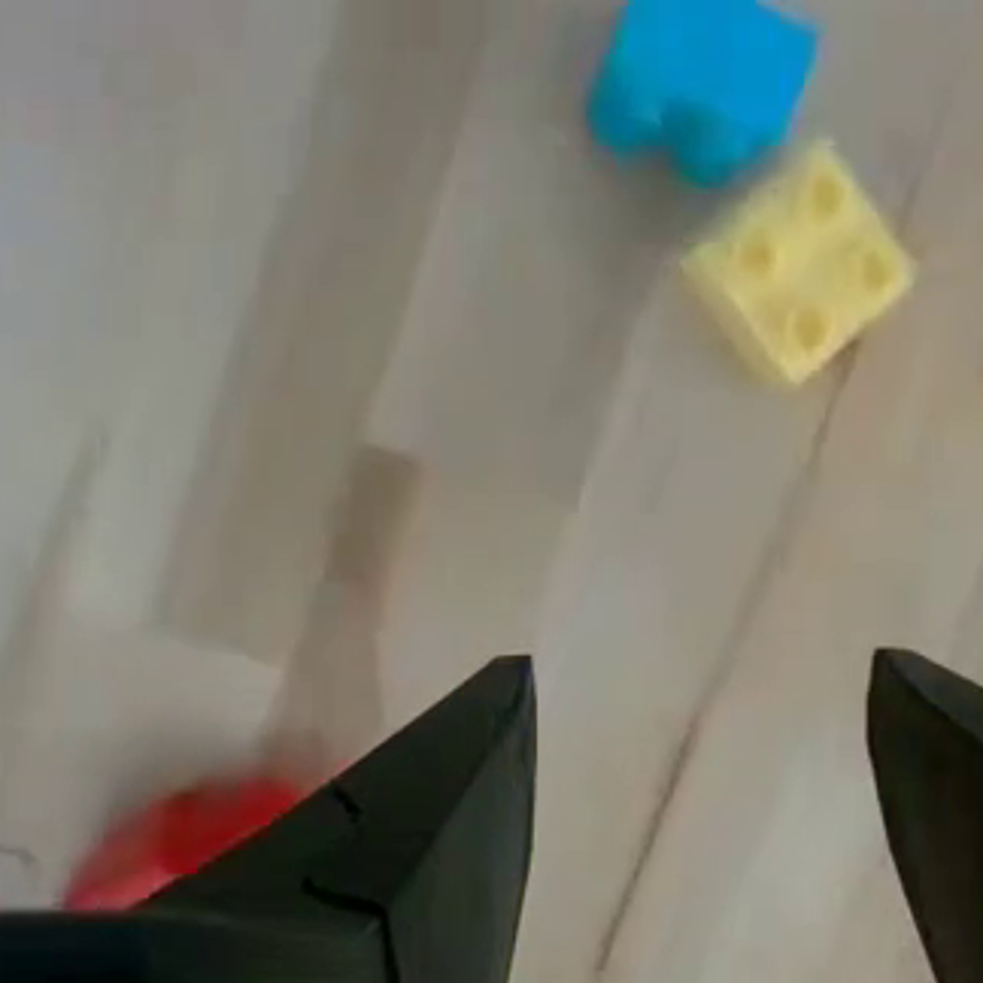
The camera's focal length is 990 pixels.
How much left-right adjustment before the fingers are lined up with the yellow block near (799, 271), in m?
Right 0.020 m.
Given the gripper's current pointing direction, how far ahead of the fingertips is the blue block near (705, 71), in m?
0.082 m.
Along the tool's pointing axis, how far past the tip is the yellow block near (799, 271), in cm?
9.0 cm.
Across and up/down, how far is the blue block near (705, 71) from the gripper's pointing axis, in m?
Right 0.001 m / up 0.071 m.
